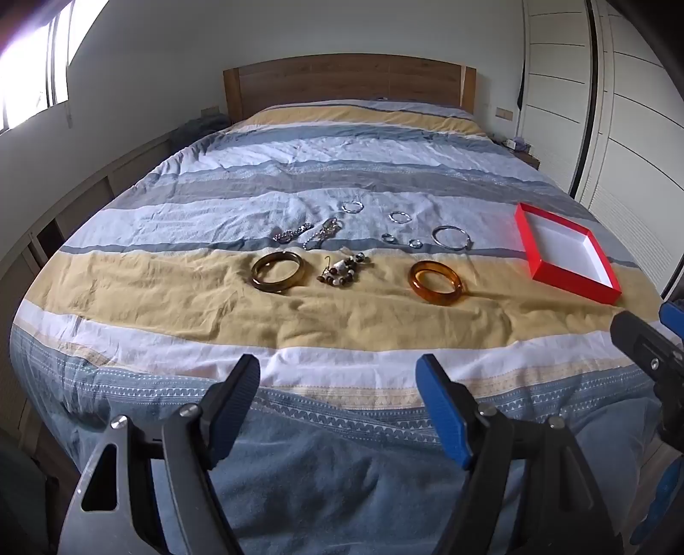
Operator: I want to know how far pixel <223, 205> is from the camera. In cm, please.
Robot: 51.0 centimetres
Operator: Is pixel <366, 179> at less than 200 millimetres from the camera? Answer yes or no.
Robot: no
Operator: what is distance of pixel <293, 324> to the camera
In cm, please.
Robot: 28.1 centimetres
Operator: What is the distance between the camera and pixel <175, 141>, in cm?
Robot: 147.5 centimetres
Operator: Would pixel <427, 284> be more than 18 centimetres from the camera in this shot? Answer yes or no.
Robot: yes
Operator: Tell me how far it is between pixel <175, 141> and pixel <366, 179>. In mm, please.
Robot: 1785 millimetres
